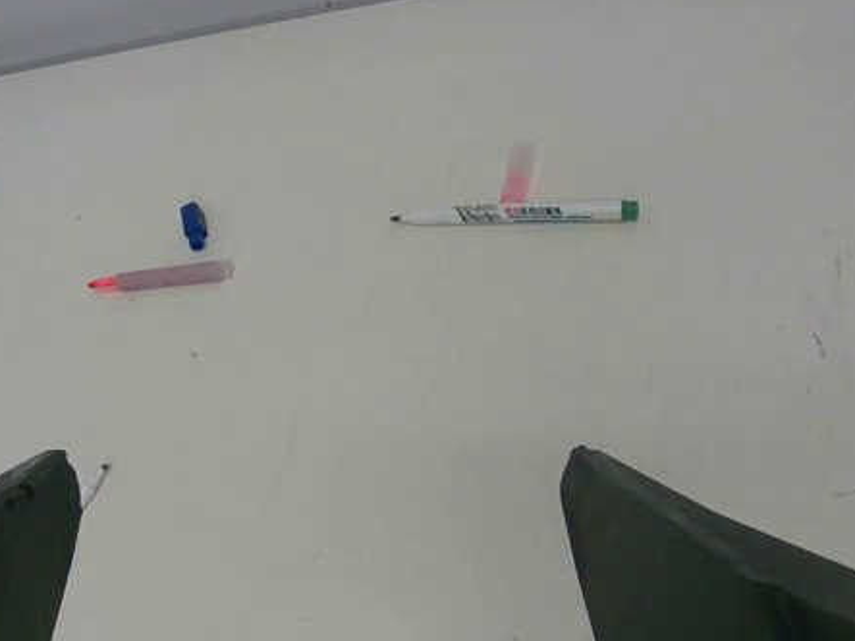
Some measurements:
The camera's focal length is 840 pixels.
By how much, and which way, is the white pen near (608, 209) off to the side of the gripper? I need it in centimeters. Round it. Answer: Right 14 centimeters
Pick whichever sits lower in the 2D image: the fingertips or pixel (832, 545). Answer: Pixel (832, 545)
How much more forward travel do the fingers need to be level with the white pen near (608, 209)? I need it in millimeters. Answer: 252 millimeters
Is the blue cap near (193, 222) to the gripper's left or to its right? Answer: Left
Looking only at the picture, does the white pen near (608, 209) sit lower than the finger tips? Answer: No
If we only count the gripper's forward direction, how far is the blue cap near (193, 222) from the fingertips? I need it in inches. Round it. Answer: 13 inches
